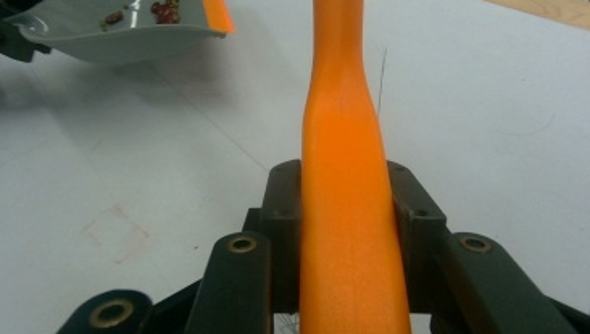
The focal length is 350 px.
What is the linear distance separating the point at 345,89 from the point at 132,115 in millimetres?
247

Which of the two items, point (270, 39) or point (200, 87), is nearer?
point (200, 87)

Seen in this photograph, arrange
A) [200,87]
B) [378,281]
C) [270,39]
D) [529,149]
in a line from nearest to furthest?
[378,281], [529,149], [200,87], [270,39]

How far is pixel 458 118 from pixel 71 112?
1.077 feet

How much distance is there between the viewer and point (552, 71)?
271mm

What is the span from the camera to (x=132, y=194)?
0.25 metres

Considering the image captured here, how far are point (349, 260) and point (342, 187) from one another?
0.02 metres

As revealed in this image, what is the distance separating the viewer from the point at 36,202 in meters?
0.25

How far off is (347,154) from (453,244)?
36mm

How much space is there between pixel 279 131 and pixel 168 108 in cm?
10.7

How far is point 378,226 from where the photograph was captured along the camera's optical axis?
8.0cm

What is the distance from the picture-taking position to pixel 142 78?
0.34m

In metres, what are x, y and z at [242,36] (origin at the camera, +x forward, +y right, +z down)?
(0.370, -0.055, -0.137)

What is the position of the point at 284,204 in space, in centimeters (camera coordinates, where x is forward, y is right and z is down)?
(8.3, -0.2, 0.9)

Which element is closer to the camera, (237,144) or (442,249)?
(442,249)

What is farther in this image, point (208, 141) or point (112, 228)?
point (208, 141)

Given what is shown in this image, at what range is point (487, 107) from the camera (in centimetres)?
25.6

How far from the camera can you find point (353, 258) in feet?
0.25

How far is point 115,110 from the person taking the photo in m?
0.31

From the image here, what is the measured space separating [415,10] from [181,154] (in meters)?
0.28

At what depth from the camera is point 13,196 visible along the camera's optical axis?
26.1cm

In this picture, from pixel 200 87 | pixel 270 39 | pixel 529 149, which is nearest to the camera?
pixel 529 149

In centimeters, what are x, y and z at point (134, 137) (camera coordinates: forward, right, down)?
(28.7, -12.9, -2.3)
